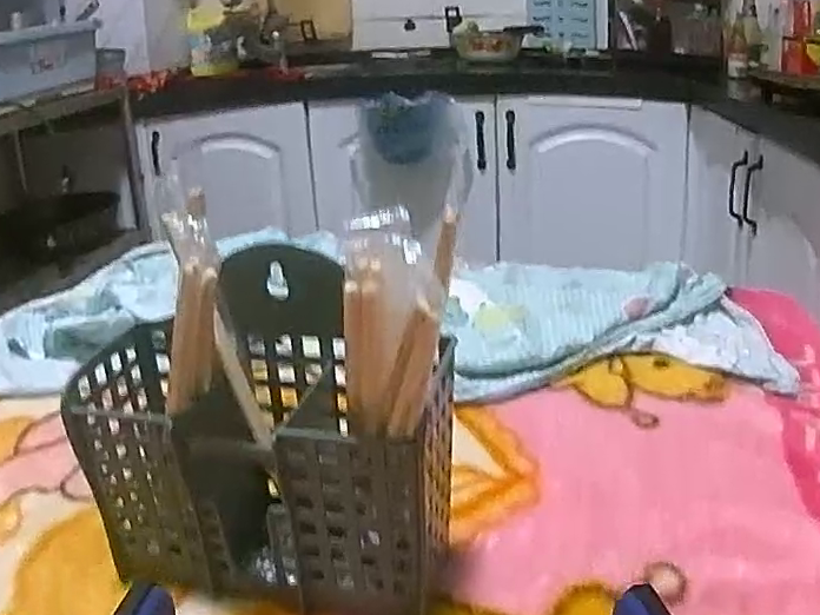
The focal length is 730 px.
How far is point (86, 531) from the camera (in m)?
0.405
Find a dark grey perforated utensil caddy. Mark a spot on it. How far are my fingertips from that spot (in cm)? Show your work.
Where the fingertips would meet: at (398, 610), depth ≈ 12.9 cm
Dark grey perforated utensil caddy: at (350, 540), depth ≈ 31.3 cm
Forward = object depth - fingertip depth = 31.3 - 12.9 = 18.4 cm
Right of the fingertips ≈ -2.0 cm
Down from the fingertips ≈ 2.0 cm
Total distance = √(forward² + right² + down²) = √(18.4² + (-2.0)² + 2.0²) = 18.6 cm
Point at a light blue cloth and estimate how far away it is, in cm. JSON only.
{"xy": [527, 326], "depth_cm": 56.6}
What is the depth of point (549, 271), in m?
0.733
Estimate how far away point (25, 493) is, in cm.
44.4
